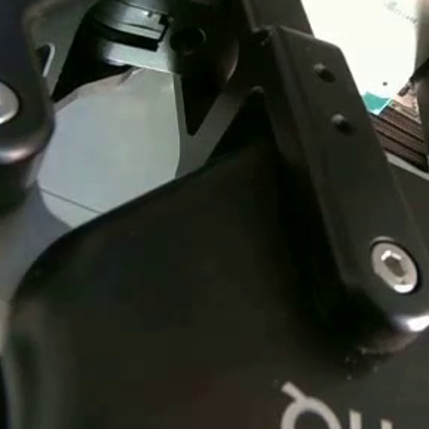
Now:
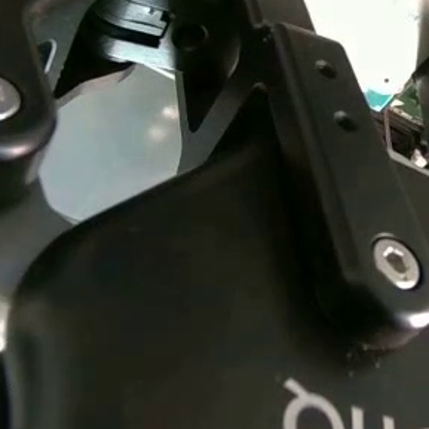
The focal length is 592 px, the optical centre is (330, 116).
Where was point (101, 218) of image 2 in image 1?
on the gripper
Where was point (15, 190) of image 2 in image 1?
on the gripper
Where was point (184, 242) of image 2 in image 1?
on the gripper
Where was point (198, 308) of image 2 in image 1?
on the gripper
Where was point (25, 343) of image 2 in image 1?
on the gripper
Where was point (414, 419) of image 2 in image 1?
on the gripper
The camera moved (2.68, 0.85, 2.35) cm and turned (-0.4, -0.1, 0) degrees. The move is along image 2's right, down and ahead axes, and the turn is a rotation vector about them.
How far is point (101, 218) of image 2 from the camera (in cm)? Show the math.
Match in image 1: it moves with the camera, so can't triangulate
Depth ≈ 6.7 cm
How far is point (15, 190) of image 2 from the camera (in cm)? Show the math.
Match in image 1: it moves with the camera, so can't triangulate
Depth ≈ 6.8 cm
